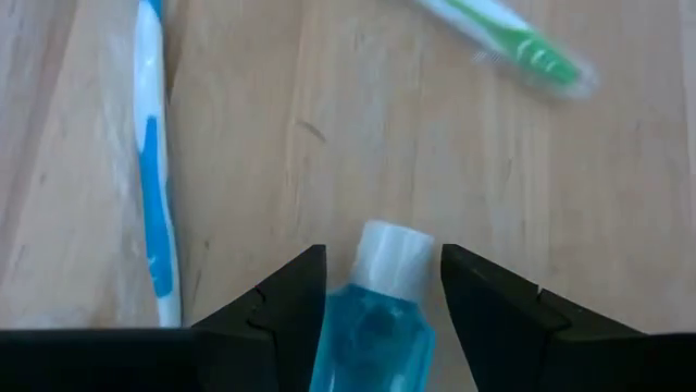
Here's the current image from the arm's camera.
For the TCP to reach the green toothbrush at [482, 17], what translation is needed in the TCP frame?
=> Right by 3.6 centimetres / up by 7.2 centimetres / forward by 4.2 centimetres.
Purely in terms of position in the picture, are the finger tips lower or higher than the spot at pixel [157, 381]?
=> Higher.
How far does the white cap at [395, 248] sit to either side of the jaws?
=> Right by 0.4 centimetres.
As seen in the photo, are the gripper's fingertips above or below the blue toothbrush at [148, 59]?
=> Below.
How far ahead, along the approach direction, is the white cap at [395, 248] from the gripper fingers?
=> Around 0.7 centimetres.
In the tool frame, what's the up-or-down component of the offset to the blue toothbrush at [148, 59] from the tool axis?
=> Up by 5.8 centimetres.
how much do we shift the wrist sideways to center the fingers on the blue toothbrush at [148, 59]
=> Left by 8.6 centimetres.
